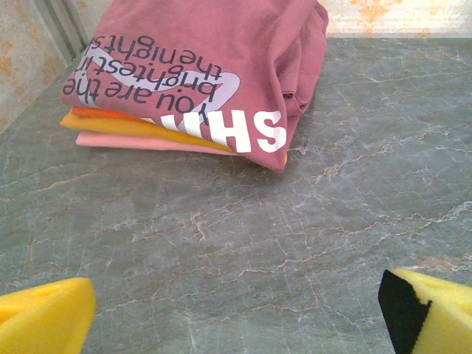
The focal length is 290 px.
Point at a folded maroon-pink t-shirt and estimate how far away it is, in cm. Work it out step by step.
Location: (199, 66)
Endpoints: (82, 56), (314, 88)
Size in pixels = sqrt((314 - 82)^2 + (88 - 56)^2) = 234 px
True size: about 18.7 cm
Depth = focal length * true size / size in pixels = 290 * 18.7 / 234 = 23.2 cm
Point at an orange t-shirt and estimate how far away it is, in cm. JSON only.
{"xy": [155, 130], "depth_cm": 22.3}
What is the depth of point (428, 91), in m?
0.289
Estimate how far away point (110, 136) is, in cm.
24.7
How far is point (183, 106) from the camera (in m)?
0.205
